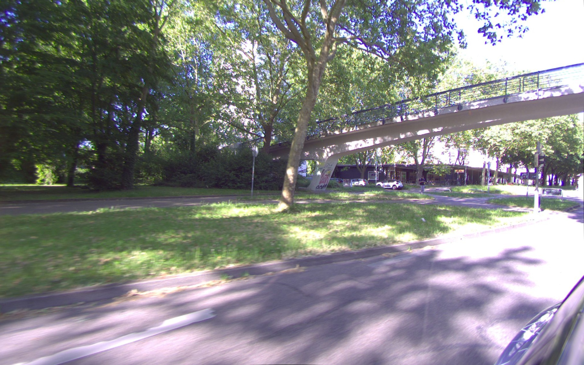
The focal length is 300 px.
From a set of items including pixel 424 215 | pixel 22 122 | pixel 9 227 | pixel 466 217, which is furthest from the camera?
pixel 22 122

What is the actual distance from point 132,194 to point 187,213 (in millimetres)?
6648

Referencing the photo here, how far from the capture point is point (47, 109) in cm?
1362

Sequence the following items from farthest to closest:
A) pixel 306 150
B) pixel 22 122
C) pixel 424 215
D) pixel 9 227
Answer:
1. pixel 306 150
2. pixel 22 122
3. pixel 424 215
4. pixel 9 227

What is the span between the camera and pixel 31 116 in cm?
1218

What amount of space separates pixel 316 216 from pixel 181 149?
2593 cm

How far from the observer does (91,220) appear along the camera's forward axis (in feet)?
26.5

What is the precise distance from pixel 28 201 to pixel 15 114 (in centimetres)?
381

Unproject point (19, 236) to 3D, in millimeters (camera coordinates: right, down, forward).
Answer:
(-5569, 1150, 6262)

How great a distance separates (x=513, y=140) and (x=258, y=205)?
4866 centimetres

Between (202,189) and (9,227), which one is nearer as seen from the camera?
(9,227)

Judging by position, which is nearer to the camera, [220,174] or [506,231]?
[506,231]

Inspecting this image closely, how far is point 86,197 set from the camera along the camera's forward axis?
13.2 m

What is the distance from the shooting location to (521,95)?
14.9 metres

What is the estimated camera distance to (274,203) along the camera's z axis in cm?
1380

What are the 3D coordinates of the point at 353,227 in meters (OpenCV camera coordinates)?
(1.78, 1.28, 8.20)

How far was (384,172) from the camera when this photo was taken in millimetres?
59812

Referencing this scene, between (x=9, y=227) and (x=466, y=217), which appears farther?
(x=466, y=217)

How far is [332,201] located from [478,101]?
9498 millimetres

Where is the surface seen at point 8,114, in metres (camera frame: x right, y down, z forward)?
(-10.93, -2.42, 11.79)

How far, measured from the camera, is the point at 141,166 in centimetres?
2768

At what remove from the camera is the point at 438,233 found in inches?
307

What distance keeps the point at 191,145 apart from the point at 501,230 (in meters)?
24.9
